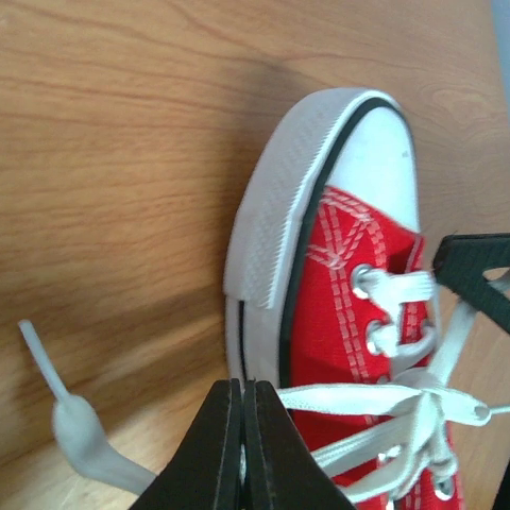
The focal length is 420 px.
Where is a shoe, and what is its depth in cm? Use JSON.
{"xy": [327, 289], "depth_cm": 11.4}
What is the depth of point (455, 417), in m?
0.121
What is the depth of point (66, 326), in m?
0.100
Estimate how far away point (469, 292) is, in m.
0.153
